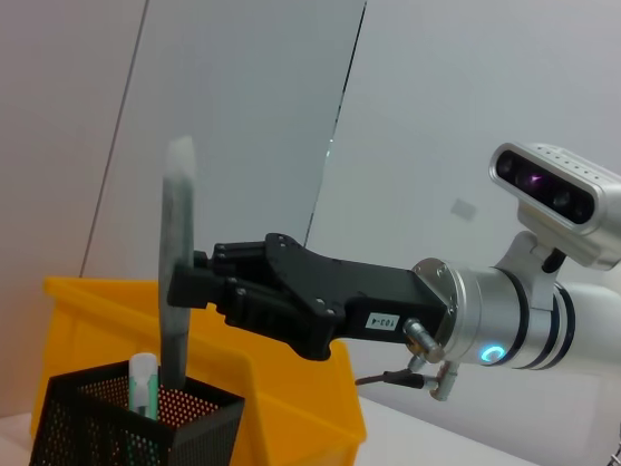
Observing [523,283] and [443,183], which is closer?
[523,283]

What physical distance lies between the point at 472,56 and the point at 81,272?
552mm

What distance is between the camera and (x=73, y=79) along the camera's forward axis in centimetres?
51.1

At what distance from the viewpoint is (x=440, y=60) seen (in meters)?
0.87

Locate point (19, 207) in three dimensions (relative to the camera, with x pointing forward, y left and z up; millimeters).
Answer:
(497, 211, 18)

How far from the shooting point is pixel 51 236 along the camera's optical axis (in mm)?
529

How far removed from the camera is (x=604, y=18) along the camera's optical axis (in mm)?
806

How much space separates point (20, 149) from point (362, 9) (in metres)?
0.56

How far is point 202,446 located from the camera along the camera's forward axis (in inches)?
12.71

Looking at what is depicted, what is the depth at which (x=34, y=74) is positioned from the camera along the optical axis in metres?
0.48

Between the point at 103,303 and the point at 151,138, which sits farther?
the point at 151,138

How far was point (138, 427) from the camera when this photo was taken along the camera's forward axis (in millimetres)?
301

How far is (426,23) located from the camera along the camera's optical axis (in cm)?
88.1

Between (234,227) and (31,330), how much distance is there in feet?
0.89

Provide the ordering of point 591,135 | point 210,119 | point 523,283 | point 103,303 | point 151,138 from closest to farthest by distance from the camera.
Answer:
1. point 523,283
2. point 103,303
3. point 151,138
4. point 210,119
5. point 591,135

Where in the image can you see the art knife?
(176, 220)

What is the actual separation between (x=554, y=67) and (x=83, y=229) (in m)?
0.58

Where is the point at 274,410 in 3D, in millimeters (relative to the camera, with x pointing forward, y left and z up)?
(533, 28, -139)
